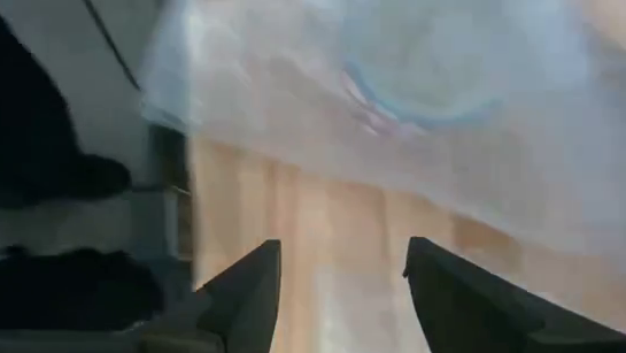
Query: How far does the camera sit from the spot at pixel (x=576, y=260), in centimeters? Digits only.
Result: 29.2
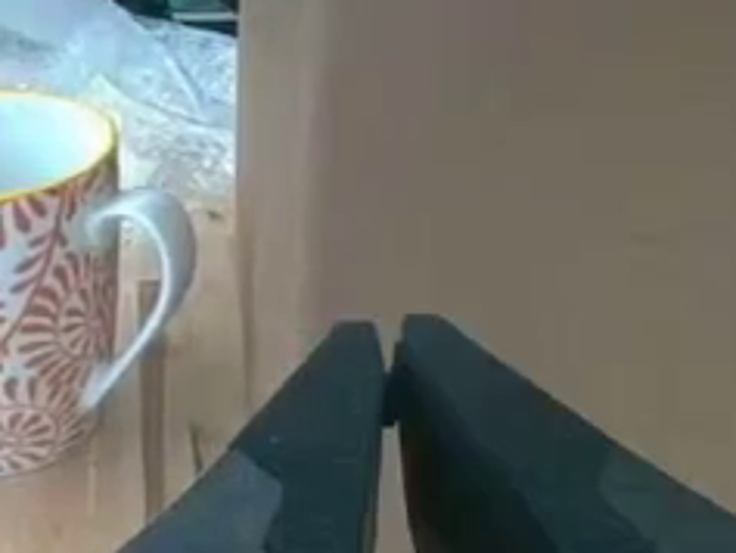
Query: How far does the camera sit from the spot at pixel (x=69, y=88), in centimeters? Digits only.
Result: 57.1
